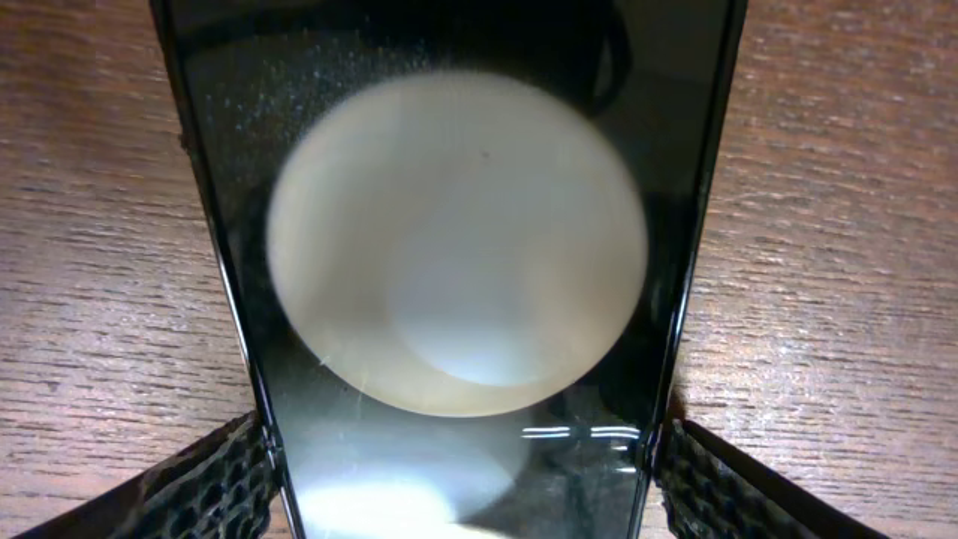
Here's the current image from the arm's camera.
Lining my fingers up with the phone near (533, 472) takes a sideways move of 12 mm right.
